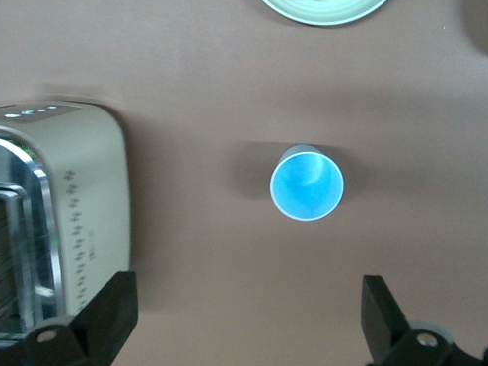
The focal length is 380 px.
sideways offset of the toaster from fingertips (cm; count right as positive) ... -17.9
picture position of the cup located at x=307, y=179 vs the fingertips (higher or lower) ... higher
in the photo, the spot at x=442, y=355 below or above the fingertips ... below
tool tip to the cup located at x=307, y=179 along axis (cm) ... 32.2
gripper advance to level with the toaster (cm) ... 14.8
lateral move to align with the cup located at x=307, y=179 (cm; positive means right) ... 5.1
